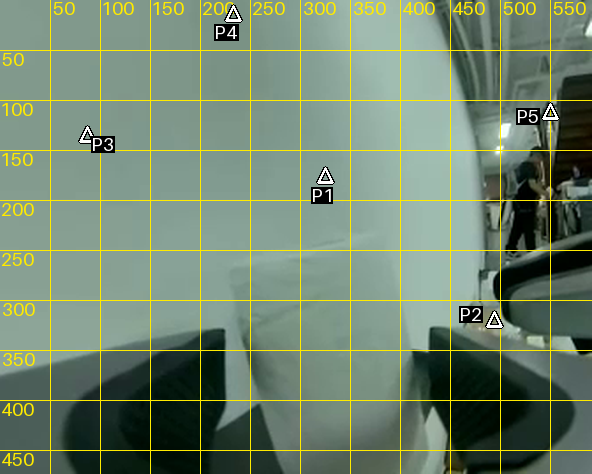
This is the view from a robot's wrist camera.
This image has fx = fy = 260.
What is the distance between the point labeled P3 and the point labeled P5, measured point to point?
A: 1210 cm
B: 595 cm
B
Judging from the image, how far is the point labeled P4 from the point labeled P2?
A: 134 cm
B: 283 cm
A
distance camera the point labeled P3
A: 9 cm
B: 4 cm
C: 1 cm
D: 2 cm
A
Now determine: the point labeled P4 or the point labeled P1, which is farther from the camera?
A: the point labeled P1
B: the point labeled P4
A
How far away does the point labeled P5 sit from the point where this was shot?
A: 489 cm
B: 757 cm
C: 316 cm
C
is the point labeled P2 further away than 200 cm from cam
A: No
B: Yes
A
